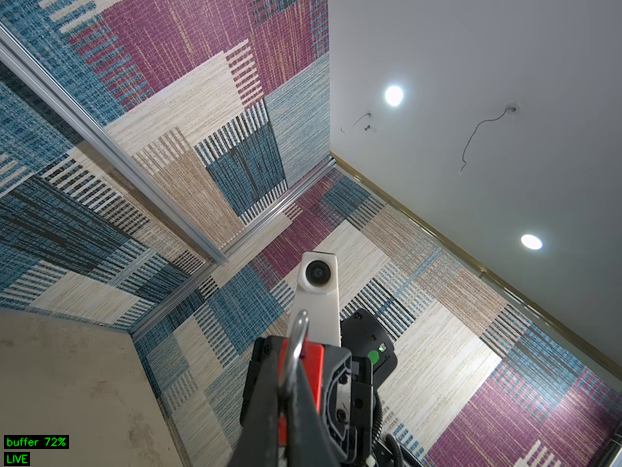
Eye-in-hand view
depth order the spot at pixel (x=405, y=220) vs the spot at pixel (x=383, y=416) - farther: spot at pixel (x=405, y=220)
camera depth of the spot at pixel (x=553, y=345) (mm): 755
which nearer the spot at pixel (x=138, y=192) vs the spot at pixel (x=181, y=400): spot at pixel (x=138, y=192)
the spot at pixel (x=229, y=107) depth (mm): 593
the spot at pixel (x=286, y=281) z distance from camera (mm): 890
